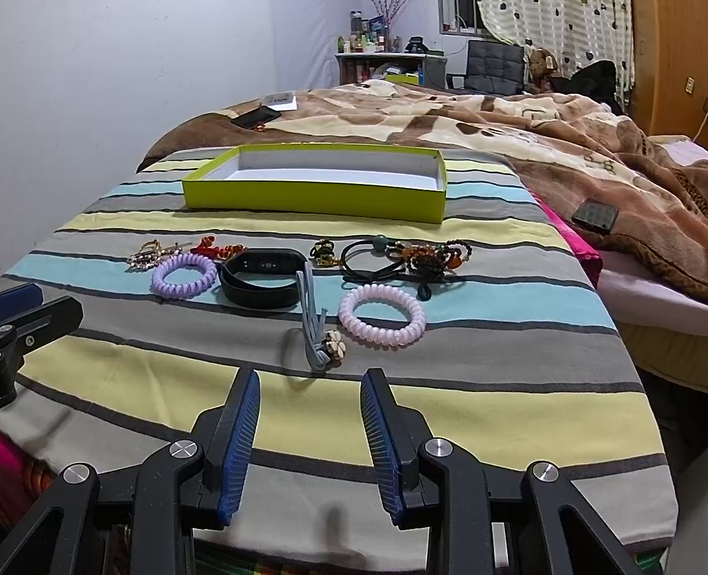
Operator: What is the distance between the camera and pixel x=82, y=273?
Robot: 26.7 cm
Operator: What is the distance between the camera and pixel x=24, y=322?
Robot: 11.1 cm
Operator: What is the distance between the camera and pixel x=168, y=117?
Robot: 148.4 cm
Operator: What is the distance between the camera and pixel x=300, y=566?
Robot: 10.5 cm
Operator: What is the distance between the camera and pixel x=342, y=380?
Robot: 18.1 cm
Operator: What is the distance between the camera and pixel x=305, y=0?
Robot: 190.5 cm
